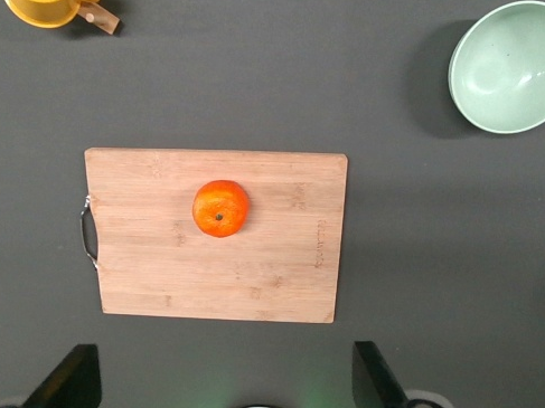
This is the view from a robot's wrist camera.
Prompt: How far away does the orange at (221, 208) sit from the point where this was shot? Answer 'n/a' if you can't see it.
Response: 501 mm

Prompt: How far is the point at (273, 79) to the point at (153, 34)?
Response: 152 mm

